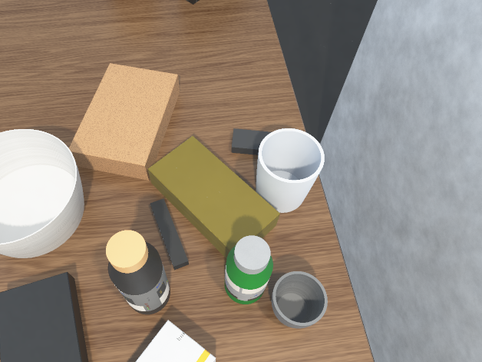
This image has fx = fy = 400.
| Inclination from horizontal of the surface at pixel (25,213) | 0° |
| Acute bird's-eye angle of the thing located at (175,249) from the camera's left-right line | 66° |
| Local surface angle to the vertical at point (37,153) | 10° |
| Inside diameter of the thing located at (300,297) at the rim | 44 millimetres |
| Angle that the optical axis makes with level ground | 59° |
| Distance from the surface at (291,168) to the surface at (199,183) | 113 millimetres |
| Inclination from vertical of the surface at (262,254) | 90° |
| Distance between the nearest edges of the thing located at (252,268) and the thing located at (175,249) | 41 millimetres |
